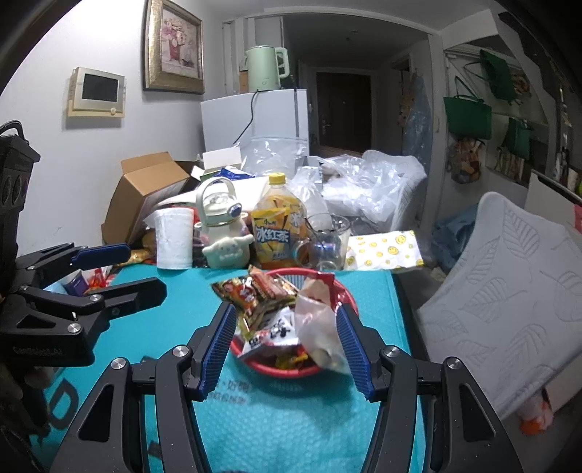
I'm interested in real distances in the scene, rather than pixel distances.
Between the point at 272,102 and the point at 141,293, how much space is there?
1.003 m

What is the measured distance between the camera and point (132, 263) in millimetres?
475

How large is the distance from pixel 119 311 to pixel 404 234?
493 millimetres

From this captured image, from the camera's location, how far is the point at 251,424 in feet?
0.669

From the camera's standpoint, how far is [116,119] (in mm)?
471

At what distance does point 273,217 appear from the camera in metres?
0.390

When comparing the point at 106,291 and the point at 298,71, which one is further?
the point at 298,71

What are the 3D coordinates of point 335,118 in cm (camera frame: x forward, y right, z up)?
(323.5, 82.8, 217.2)

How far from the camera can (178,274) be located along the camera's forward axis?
0.433 meters

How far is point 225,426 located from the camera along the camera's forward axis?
0.198 meters

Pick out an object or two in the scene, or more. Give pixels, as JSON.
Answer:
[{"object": "red mesh basket", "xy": [279, 373]}]

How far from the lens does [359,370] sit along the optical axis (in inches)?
3.02

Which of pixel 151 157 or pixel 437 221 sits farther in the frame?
pixel 437 221

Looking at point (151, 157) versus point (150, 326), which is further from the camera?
point (151, 157)

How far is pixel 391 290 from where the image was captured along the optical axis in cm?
35.9

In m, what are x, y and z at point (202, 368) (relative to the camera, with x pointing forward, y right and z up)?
(0.071, -0.031, -0.045)

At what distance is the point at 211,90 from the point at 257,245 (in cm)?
124.1

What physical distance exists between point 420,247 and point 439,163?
0.738 meters
